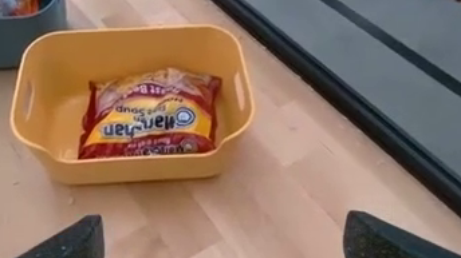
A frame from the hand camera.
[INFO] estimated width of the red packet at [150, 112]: 12.8 cm
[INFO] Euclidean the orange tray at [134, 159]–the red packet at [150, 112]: 5.5 cm
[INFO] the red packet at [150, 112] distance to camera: 40.1 cm
